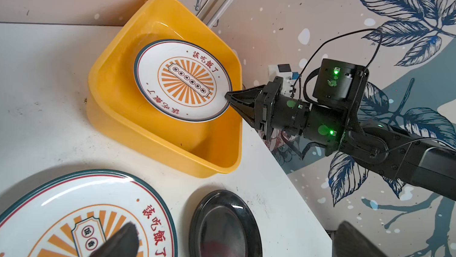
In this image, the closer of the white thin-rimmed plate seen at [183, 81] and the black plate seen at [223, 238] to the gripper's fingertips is the black plate.
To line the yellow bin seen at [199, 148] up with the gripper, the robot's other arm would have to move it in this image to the right.
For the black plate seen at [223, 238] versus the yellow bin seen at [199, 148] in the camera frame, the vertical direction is down.
